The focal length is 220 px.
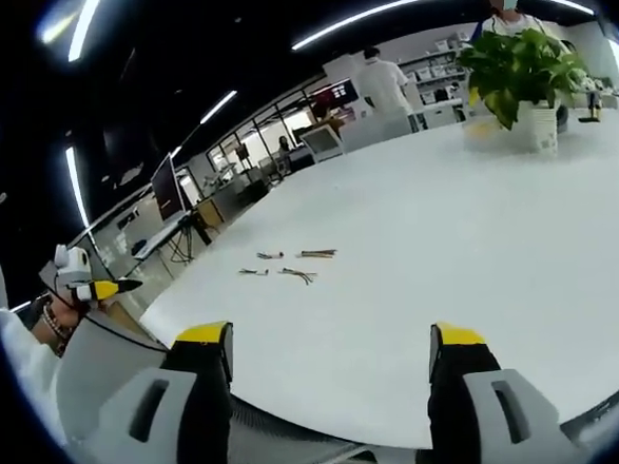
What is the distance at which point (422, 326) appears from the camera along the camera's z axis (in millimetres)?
175

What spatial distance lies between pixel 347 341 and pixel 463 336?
0.143 m

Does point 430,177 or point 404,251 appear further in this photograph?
point 430,177

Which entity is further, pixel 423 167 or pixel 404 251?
pixel 423 167

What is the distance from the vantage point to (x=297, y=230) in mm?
521

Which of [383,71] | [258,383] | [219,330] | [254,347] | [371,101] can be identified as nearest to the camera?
[219,330]

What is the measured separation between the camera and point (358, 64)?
436.7cm

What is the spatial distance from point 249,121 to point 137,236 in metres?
4.447

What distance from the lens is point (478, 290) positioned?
169mm

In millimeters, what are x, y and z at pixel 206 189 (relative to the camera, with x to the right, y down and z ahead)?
(-2739, -1109, 5361)

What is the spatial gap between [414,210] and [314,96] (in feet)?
11.118

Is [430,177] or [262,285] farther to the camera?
[430,177]

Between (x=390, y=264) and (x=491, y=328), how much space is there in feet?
0.521

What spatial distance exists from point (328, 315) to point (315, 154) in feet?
8.545

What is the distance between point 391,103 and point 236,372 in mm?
2614

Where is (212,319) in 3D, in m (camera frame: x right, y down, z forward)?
(-0.176, 0.155, 0.351)

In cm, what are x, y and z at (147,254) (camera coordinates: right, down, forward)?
(-55.8, 7.8, 61.2)

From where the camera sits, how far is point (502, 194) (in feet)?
0.845

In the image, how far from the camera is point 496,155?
37.1 cm

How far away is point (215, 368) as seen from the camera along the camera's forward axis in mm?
70

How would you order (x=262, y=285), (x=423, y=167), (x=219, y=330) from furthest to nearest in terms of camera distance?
(x=423, y=167), (x=262, y=285), (x=219, y=330)

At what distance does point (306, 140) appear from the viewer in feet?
8.214

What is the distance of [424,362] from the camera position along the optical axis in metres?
0.144
